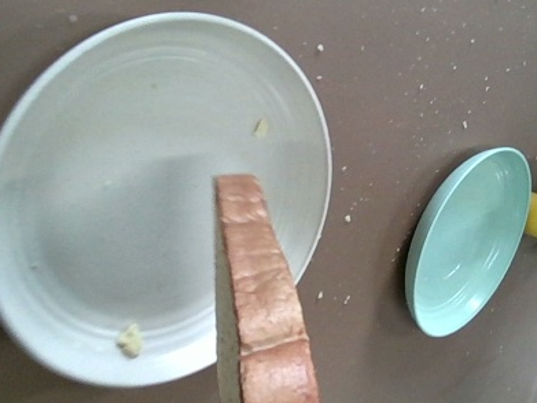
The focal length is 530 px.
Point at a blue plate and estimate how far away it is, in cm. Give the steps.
Position in the image: (471, 226)
Endpoints: (424, 331), (508, 147)
Apparent span = sqrt((508 - 424)**2 + (331 - 147)**2) = 202 px
Physical span ~ 20.0 cm
Distance from the camera = focal length * physical span / apparent span = 530 * 20.0 / 202 = 52.5 cm
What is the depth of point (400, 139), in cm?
42.5
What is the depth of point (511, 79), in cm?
50.9
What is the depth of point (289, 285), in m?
0.152
